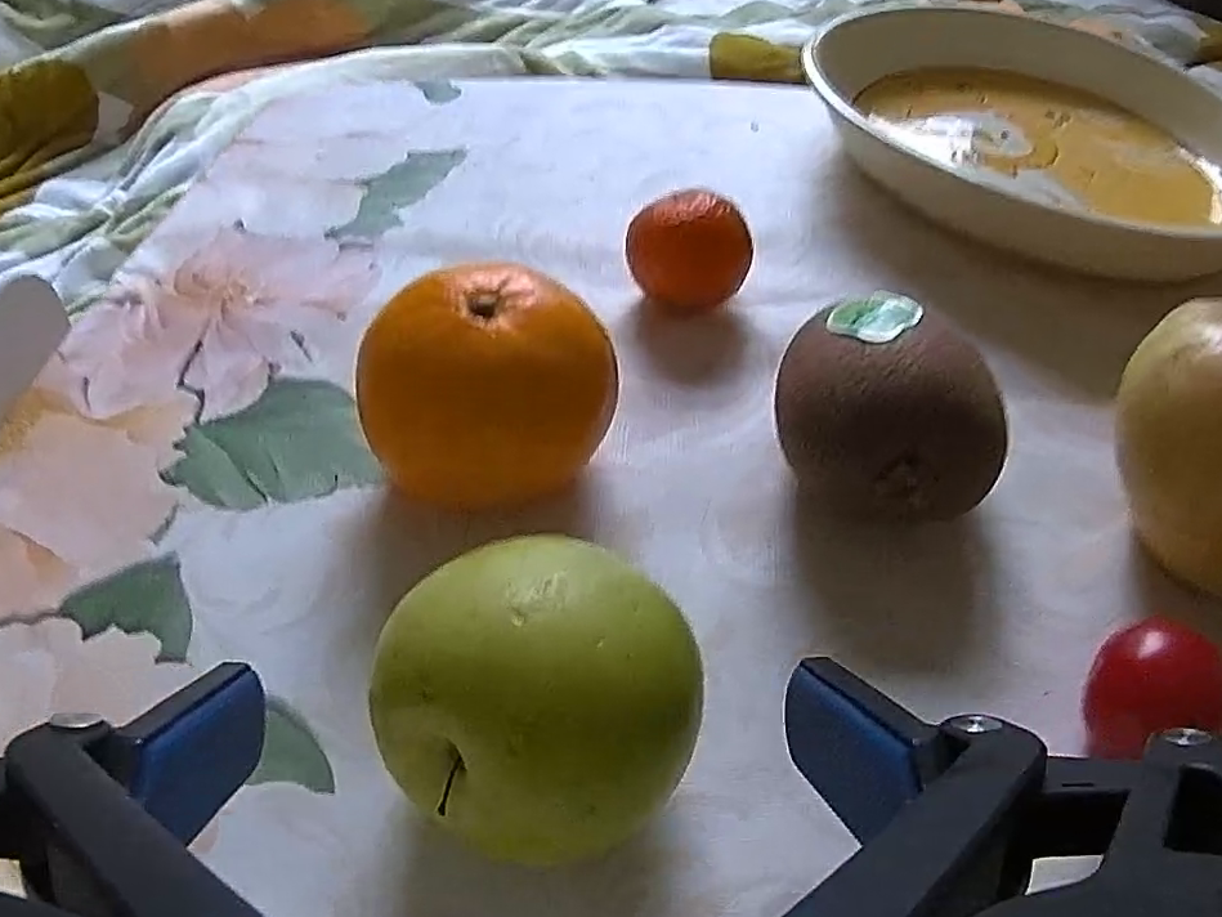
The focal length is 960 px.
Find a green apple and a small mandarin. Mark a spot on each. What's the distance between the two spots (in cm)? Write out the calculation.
Green apple: at (535, 698), depth ~ 13.3 cm
Small mandarin: at (689, 247), depth ~ 25.0 cm
Gap across the image ~ 9.9 cm
Depth gap = 25.0 - 13.3 = 11.7 cm
Distance = sqrt(gap across the image**2 + depth gap**2) = sqrt(9.9**2 + 11.7**2) = 15.3 cm
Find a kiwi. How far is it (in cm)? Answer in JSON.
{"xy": [889, 408], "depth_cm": 18.3}
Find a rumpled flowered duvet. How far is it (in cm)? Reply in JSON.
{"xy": [10, 74], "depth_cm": 81.7}
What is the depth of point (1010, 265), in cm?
27.3
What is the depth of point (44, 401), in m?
0.25
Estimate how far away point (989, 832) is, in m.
0.07
